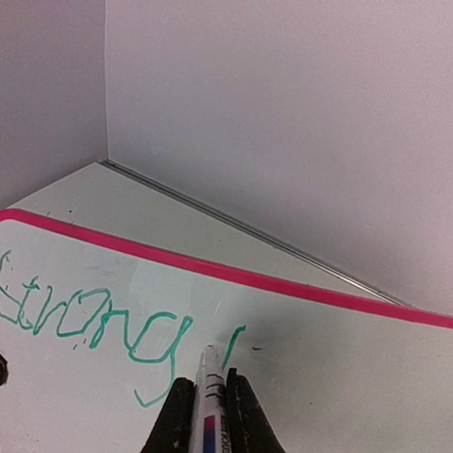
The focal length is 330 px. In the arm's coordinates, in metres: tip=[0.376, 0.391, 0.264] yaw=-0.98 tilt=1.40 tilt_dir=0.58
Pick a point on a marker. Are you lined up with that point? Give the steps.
Marker: pixel (209, 438)
Where the gripper would land if lowered straight down: (215, 389)
Gap right in the picture: about -0.004 m
Gap up in the picture: about -0.024 m
Picture right, in the arm's axes = (cos(yaw), sin(yaw)) = (cos(-0.98), sin(-0.98)) = (0.557, -0.830)
Picture up, in the arm's axes = (-sin(yaw), cos(yaw)) = (0.830, 0.557)
Move = gap right * picture right + gap up * picture up = -0.004 * (0.557, -0.830) + (-0.024) * (0.830, 0.557) = (-0.022, -0.010) m
Target = tip + move = (0.376, 0.391) + (-0.022, -0.010) = (0.354, 0.381) m
Length of the move = sqrt((-0.022)^2 + (-0.010)^2) = 0.024 m
Lined up (within 0.02 m)? 0.024 >= 0.02, so no
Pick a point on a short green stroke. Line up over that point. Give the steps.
Short green stroke: pixel (105, 311)
Where the gripper would land if lowered straight down: (215, 389)
Gap right in the picture: about -0.053 m
Gap up in the picture: about 0.059 m
Picture right, in the arm's axes = (cos(yaw), sin(yaw)) = (cos(-0.98), sin(-0.98)) = (0.557, -0.830)
Picture up, in the arm's axes = (-sin(yaw), cos(yaw)) = (0.830, 0.557)
Move = gap right * picture right + gap up * picture up = -0.053 * (0.557, -0.830) + 0.059 * (0.830, 0.557) = (0.019, 0.077) m
Target = tip + move = (0.376, 0.391) + (0.019, 0.077) = (0.395, 0.468) m
Length of the move = sqrt(0.019^2 + 0.077^2) = 0.079 m
Lined up before the move (within 0.02 m)? 0.079 >= 0.02, so no
